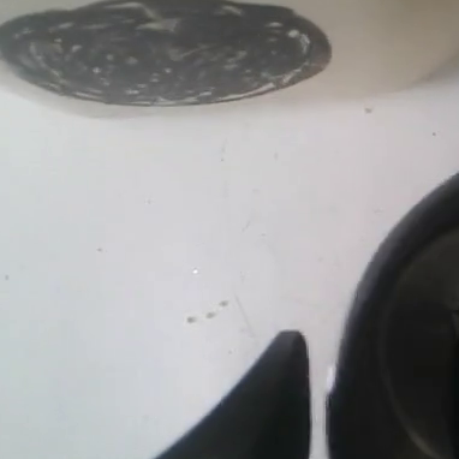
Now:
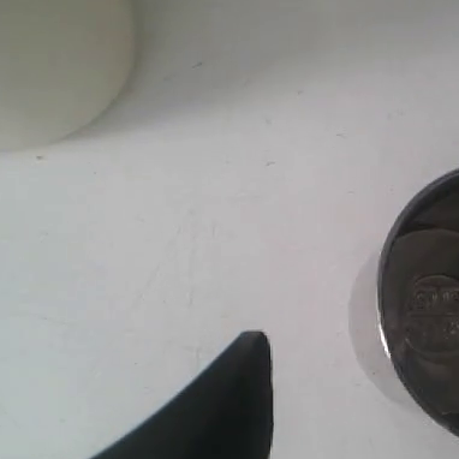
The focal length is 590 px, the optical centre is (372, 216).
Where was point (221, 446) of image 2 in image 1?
on the gripper
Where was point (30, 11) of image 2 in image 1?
out of view
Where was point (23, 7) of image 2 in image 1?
out of view
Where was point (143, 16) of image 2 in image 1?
out of view
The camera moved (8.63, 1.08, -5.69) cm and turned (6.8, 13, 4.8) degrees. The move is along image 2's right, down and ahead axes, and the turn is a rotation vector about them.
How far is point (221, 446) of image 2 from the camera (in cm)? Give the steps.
In image 1: it moves with the camera, so can't triangulate
Estimated depth ~ 8.5 cm
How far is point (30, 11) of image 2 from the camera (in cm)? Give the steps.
In image 1: out of view, so can't triangulate
Estimated depth ~ 15.4 cm
